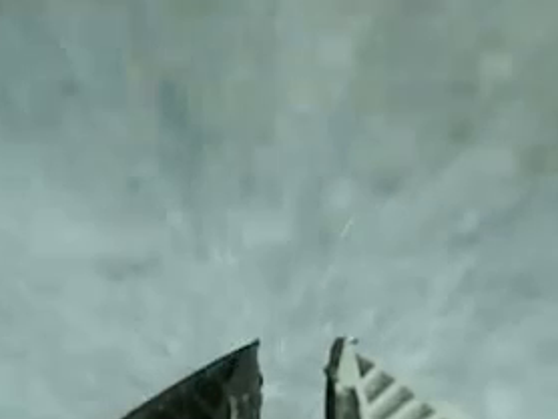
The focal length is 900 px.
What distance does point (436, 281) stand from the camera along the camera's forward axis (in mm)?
166

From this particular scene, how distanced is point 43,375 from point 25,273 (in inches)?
0.78

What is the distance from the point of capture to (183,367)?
16.9 centimetres

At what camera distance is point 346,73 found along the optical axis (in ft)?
0.53

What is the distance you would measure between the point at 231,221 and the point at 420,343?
1.65 inches

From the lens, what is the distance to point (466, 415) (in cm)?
16.9

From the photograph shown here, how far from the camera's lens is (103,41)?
0.16 m

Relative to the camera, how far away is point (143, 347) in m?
0.17

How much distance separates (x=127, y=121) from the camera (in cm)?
16.2

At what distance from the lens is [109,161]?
16.3cm

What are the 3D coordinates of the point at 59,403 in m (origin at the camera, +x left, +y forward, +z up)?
(0.041, 0.170, -0.037)

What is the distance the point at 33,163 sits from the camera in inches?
6.42

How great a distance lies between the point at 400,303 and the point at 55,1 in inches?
3.24

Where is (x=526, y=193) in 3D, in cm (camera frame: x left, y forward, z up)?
(-4.5, 16.3, 0.3)

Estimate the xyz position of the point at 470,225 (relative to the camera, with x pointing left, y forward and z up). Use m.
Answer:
(-0.035, 0.164, -0.003)

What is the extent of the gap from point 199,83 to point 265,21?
16 mm

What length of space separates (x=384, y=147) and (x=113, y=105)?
49mm

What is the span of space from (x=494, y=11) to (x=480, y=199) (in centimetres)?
3.3
